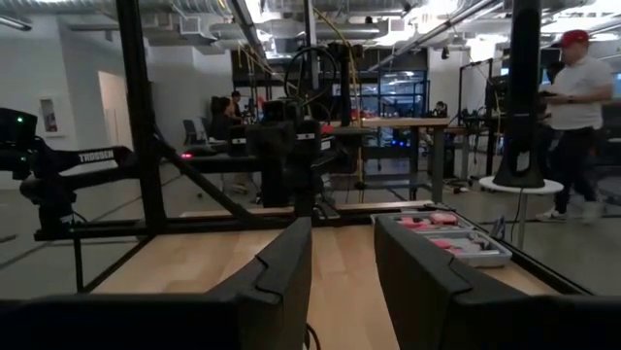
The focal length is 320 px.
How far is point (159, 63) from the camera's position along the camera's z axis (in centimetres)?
467.3

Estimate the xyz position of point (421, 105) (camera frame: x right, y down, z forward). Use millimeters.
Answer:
(1767, -1168, 5152)

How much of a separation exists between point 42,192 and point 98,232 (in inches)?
5.82

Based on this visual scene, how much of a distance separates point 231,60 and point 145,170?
14.938ft

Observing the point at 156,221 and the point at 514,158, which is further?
the point at 514,158

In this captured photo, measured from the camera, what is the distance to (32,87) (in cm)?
416.3

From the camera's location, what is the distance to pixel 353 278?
0.517m

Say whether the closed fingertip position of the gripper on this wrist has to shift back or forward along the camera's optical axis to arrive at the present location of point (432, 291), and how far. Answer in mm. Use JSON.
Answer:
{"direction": "back", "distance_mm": 46}

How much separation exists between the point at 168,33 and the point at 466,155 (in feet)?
14.994

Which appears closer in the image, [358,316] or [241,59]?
[358,316]

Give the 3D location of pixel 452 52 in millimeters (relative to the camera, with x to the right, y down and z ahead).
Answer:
(2294, -2041, 5174)

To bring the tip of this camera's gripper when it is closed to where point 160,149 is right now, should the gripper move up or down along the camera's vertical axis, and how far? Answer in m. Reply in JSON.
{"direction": "up", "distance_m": 0.082}

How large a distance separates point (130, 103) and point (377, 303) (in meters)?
0.644

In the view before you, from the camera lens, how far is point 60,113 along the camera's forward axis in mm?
4349

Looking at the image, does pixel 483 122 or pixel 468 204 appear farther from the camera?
pixel 483 122

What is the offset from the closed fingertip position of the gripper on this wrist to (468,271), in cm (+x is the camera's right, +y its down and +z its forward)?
(2.2, 0.1, -4.3)

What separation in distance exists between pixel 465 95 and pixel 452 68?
0.511 metres

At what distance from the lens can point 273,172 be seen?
3.697 feet

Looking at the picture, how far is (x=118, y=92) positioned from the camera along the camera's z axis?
5.093 metres

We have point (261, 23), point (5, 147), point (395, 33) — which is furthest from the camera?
point (395, 33)

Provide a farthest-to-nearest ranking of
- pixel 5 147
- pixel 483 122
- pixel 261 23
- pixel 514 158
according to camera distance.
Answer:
1. pixel 261 23
2. pixel 483 122
3. pixel 514 158
4. pixel 5 147

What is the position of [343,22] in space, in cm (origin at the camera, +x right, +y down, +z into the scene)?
(46.0, -238.8, 488.2)

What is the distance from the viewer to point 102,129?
192.44 inches

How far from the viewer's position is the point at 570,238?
8.480 feet

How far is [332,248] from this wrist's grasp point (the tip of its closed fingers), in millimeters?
543

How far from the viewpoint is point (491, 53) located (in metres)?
5.124

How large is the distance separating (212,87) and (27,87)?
2.355m
